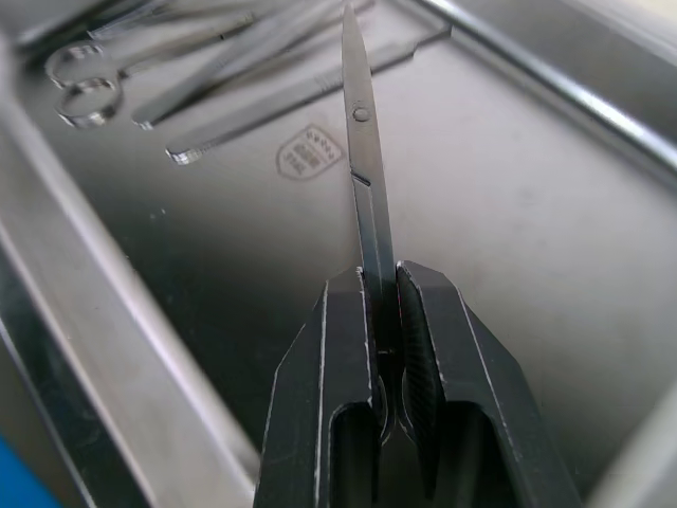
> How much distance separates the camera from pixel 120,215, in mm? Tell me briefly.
127 mm or so.
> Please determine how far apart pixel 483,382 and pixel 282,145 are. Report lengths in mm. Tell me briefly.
Roughly 103 mm.
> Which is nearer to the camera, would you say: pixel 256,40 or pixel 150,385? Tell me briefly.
Pixel 150,385 sits closer.
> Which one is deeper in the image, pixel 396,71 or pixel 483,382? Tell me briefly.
Pixel 396,71 is further away.
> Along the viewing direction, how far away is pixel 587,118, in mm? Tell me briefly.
Its depth is about 141 mm.
